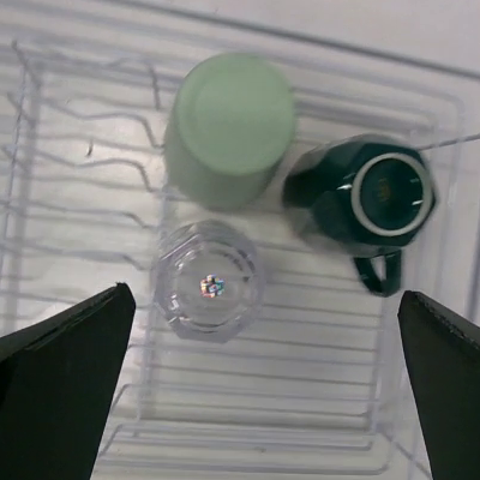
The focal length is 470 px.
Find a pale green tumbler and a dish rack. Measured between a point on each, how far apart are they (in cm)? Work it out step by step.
Pale green tumbler: at (231, 129), depth: about 22.8 cm
Dish rack: at (41, 84), depth: about 35.4 cm
Gap across the image: about 17.1 cm
Depth gap = 35.4 - 22.8 = 12.6 cm
Distance = sqrt(gap across the image^2 + depth gap^2) = sqrt(17.1^2 + 12.6^2) = 21.2 cm
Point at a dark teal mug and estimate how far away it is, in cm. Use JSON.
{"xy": [359, 195], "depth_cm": 26.1}
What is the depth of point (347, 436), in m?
0.412
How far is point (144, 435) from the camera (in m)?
0.381
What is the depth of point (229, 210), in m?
0.384
